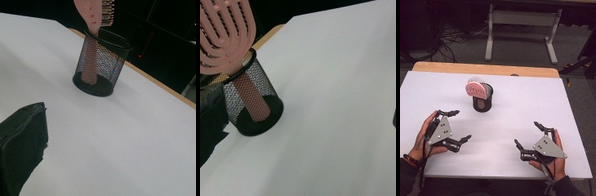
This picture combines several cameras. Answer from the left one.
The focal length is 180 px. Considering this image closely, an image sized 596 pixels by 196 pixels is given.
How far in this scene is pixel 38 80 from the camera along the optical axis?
306mm

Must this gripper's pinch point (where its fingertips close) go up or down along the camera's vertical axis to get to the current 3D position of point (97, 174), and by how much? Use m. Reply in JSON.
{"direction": "down", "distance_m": 0.075}

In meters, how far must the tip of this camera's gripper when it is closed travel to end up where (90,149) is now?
0.121

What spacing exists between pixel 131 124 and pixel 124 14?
4.108 ft

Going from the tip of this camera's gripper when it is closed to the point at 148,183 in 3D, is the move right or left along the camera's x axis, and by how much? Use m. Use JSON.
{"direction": "right", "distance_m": 0.041}

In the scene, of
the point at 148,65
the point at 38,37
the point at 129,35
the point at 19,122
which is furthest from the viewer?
the point at 148,65

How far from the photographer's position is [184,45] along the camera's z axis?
1.094 metres

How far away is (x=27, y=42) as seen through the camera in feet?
1.388

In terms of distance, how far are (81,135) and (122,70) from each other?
292 millimetres

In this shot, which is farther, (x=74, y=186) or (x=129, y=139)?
(x=129, y=139)

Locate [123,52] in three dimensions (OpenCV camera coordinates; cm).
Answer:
(4.3, -7.4, 28.9)

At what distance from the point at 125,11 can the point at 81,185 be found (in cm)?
138.4

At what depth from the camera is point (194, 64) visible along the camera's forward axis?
1.516 m

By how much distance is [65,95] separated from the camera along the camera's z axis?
0.295 meters

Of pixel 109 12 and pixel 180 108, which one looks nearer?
pixel 109 12

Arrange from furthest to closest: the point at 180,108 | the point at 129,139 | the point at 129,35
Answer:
the point at 129,35
the point at 180,108
the point at 129,139

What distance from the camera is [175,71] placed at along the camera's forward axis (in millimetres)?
1633

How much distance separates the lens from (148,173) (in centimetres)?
21.2

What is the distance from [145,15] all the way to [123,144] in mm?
1807

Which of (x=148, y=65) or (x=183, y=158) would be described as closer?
(x=183, y=158)

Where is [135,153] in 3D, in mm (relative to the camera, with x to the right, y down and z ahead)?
(51, 74, 234)

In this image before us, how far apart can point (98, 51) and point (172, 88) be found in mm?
1580

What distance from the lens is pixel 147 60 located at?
5.914 ft

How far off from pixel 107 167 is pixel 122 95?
0.185 m

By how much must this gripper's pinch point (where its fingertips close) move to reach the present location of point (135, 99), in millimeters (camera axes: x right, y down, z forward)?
(62, -4, 253)

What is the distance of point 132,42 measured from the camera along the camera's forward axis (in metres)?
1.649

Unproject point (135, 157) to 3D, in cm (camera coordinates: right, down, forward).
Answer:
(5.0, 7.7, 22.8)
